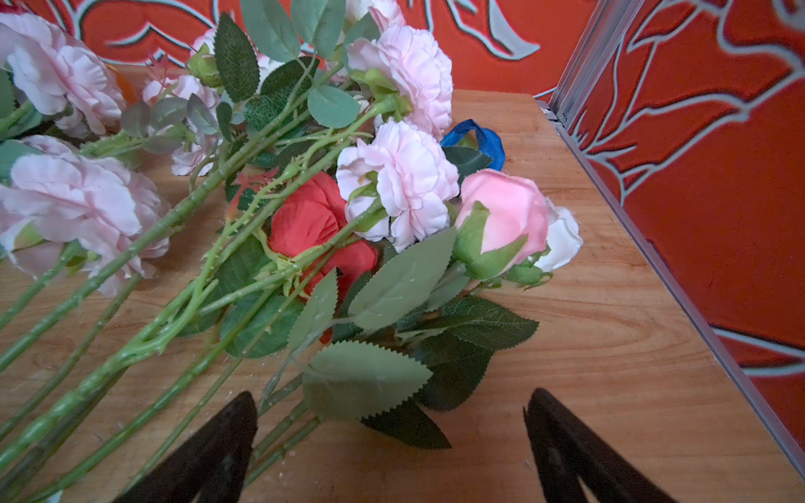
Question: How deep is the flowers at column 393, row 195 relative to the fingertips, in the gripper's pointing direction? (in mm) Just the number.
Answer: 77

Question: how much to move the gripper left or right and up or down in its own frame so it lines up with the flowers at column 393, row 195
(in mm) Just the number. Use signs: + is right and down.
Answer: 2, -43

